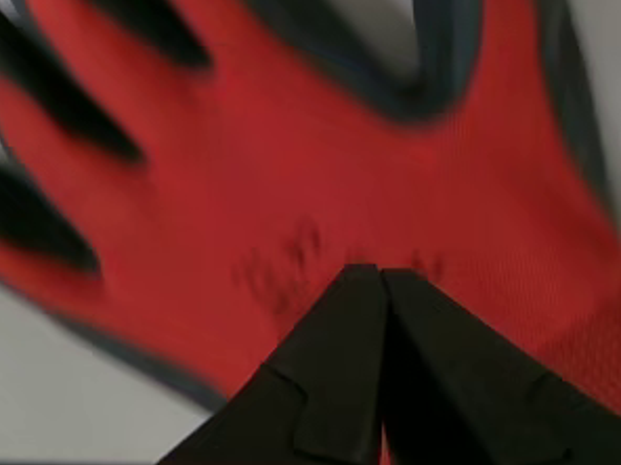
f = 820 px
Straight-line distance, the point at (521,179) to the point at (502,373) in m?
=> 0.095 m.
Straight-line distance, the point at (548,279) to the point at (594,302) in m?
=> 0.010 m.
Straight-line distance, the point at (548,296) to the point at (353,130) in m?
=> 0.052 m.
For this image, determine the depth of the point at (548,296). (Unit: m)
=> 0.165 m.
